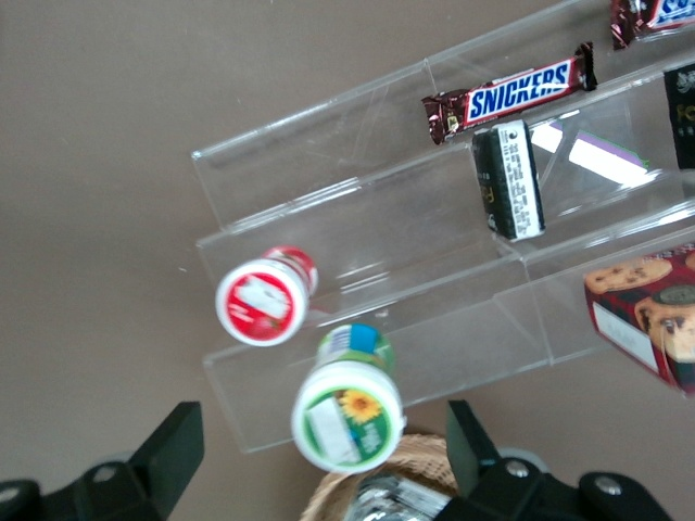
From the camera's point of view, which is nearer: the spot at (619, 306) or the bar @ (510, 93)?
the spot at (619, 306)

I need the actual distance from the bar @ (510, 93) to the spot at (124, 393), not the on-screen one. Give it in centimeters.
approximately 50.6 cm

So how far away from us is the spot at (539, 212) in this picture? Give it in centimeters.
approximately 27.3 cm

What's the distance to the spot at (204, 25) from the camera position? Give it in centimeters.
approximately 39.5 cm

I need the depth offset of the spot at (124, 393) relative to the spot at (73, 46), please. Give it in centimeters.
approximately 7.0 cm

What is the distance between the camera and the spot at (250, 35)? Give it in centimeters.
approximately 39.4 cm

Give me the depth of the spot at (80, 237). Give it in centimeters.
approximately 44.2 cm

